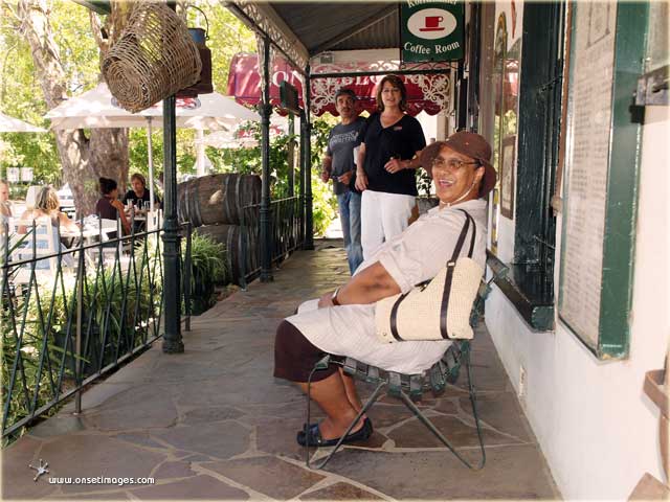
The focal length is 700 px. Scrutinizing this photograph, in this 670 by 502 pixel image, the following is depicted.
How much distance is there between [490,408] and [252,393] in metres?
1.43

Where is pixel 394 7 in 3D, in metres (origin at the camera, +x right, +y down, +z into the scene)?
(0.87, -3.59, 10.33)

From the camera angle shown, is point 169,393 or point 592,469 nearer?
point 592,469

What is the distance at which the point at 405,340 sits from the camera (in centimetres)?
299

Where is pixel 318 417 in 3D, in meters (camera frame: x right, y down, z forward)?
(-0.09, 0.94, 3.92)

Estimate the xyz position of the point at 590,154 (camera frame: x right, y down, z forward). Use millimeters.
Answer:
(833, -315, 2279)

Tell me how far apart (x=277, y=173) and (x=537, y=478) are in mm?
8644

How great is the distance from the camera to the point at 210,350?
5.27 meters

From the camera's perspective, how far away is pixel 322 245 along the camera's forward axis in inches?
490

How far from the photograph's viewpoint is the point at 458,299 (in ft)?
9.45

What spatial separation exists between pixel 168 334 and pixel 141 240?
3.62 meters

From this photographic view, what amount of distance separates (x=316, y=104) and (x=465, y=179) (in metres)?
8.51

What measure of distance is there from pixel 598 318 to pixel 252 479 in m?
1.75

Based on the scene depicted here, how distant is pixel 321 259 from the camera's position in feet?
34.3

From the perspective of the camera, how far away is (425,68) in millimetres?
11148

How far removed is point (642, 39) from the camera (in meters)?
1.90

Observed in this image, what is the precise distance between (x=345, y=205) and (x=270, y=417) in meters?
3.74

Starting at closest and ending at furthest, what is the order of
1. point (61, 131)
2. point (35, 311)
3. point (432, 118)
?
1. point (35, 311)
2. point (61, 131)
3. point (432, 118)

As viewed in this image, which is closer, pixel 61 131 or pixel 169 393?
pixel 169 393

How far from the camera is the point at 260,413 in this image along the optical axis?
13.0 ft

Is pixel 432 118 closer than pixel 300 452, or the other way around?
pixel 300 452

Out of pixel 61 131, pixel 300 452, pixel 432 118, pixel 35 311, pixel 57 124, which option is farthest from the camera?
pixel 432 118

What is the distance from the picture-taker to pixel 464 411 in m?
3.97
